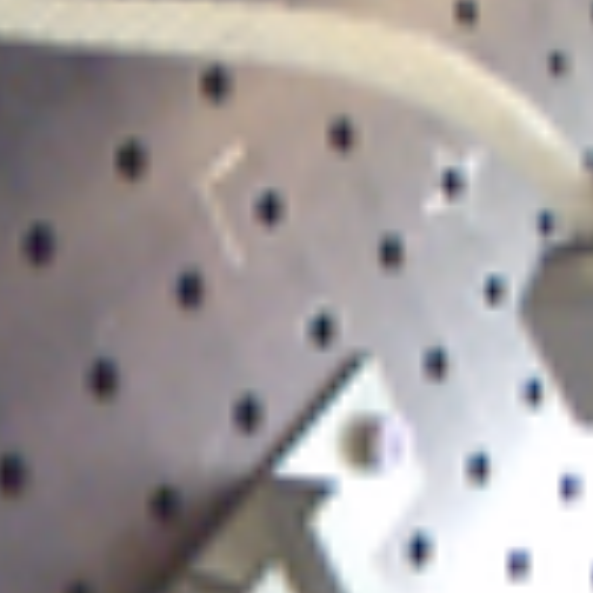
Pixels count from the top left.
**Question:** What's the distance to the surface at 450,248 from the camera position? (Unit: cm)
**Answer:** 27.9 cm

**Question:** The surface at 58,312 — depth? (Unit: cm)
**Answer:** 22.0 cm

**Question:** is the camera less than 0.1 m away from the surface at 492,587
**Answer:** no

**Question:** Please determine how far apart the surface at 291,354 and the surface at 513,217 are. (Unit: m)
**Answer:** 0.076 m

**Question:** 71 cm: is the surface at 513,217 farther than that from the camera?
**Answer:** no

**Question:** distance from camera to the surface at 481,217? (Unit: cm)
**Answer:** 28.6 cm

